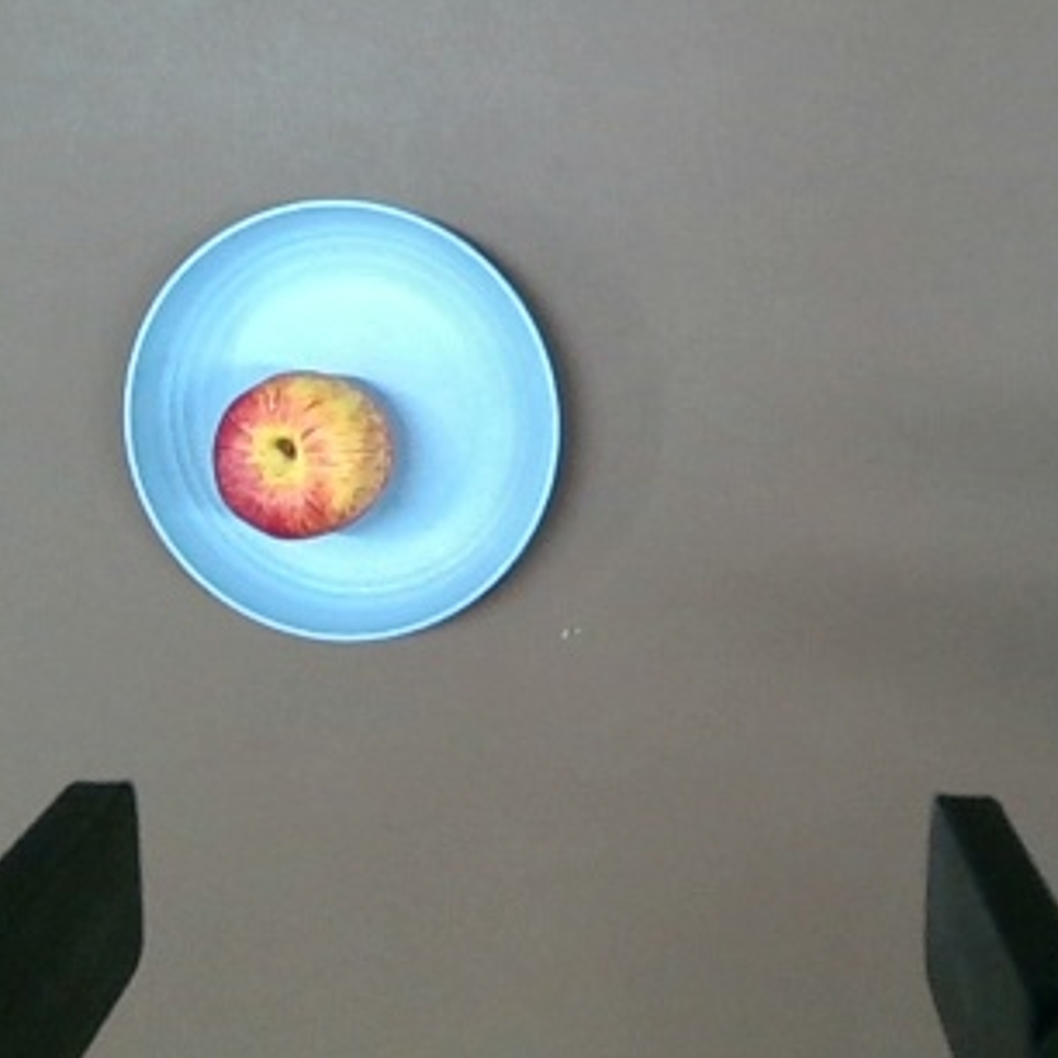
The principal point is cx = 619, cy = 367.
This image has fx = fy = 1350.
Question: With the camera at the origin and axes x right, y down, z forward, what are the coordinates of the apple in meters?
Answer: [-0.130, 0.031, 0.558]

